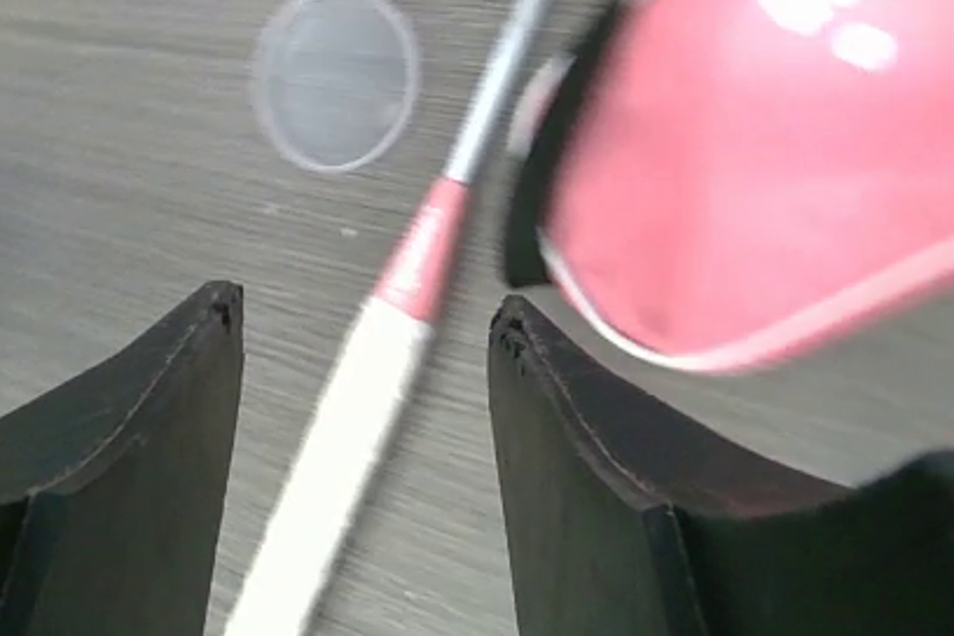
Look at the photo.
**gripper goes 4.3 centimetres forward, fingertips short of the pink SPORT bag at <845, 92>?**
Yep

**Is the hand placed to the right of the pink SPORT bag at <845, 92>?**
Nope

